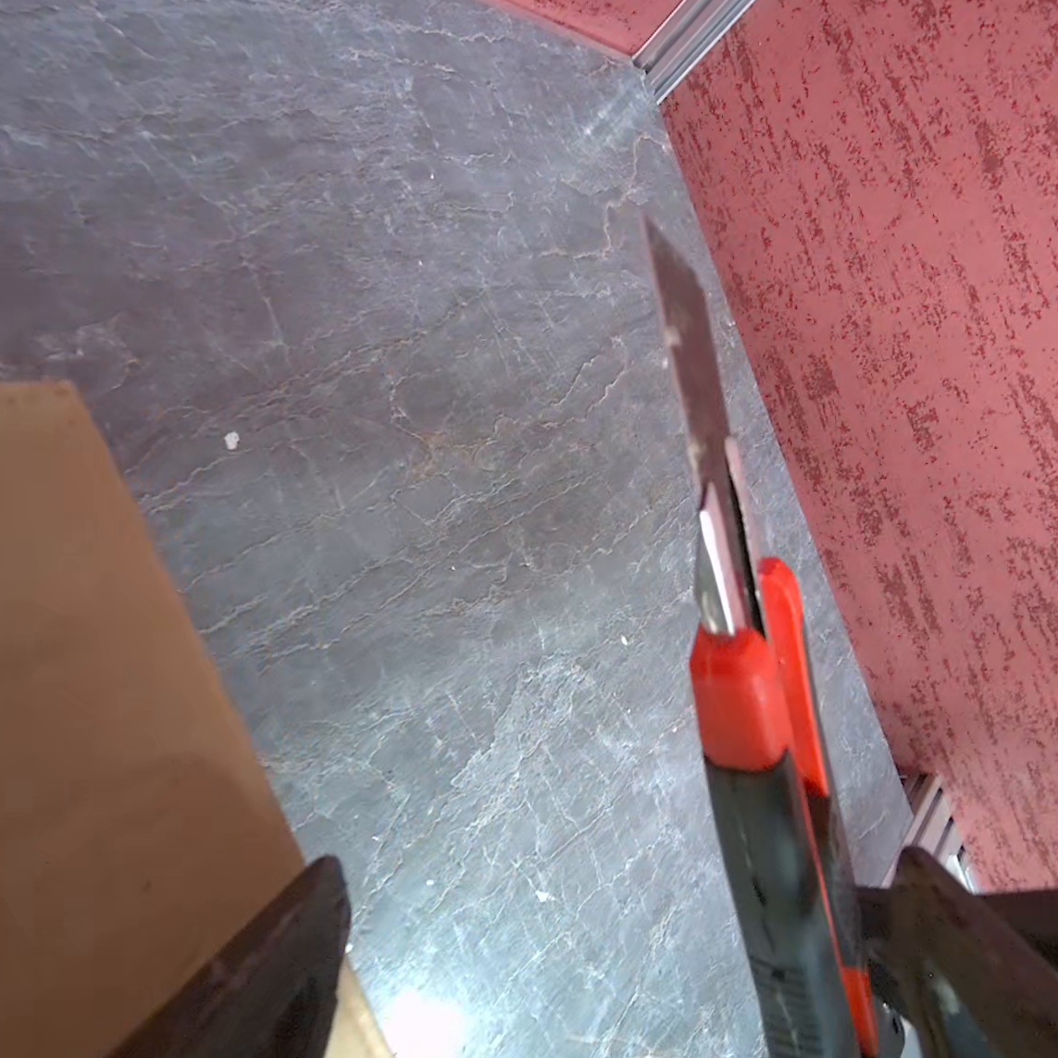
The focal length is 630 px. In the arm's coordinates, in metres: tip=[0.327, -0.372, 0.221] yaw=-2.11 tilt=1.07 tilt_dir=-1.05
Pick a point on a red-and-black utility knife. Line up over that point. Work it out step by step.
Red-and-black utility knife: at (784, 844)
Going straight down, the gripper lands at: (244, 851)
Offset right in the image: about 0.017 m
Offset up in the image: about 0.005 m
Image right, in the arm's axes = (cos(yaw), sin(yaw)) = (cos(-2.11), sin(-2.11)) = (-0.513, -0.858)
Image up, in the arm's axes = (-sin(yaw), cos(yaw)) = (0.858, -0.513)
Move = offset right * image right + offset up * image up = 0.017 * (-0.513, -0.858) + 0.005 * (0.858, -0.513) = (-0.004, -0.017) m
Target = tip + move = (0.327, -0.372) + (-0.004, -0.017) = (0.323, -0.389) m
Length of the move = sqrt((-0.004)^2 + (-0.017)^2) = 0.017 m
Lined up to begin with (within 0.02 m)? 0.017 < 0.02, so yes
